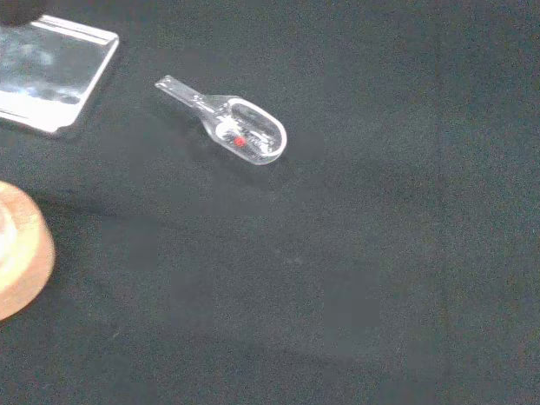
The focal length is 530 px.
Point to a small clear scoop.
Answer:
(233, 132)

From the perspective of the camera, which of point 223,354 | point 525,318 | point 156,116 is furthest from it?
point 156,116

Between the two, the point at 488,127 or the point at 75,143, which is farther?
the point at 488,127

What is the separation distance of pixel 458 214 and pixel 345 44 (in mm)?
175

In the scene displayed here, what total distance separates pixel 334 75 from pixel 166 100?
0.137 metres

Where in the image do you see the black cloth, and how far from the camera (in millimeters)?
[381,254], 347 millimeters

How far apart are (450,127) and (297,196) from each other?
0.145 meters

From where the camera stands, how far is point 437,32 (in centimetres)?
47.5

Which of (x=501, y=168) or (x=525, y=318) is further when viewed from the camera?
(x=501, y=168)

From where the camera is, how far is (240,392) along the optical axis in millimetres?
289

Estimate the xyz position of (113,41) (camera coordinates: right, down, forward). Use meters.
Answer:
(-0.121, -0.125, 0.414)

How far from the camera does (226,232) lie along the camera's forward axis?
13.34 inches

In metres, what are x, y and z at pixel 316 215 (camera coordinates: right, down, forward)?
(0.031, 0.008, 0.356)

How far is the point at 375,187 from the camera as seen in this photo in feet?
1.230

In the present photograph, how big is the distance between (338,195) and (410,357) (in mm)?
115

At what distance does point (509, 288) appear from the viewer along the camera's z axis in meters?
0.347

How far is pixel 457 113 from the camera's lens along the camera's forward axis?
0.425m

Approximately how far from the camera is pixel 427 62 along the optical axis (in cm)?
45.3

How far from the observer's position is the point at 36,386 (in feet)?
0.910
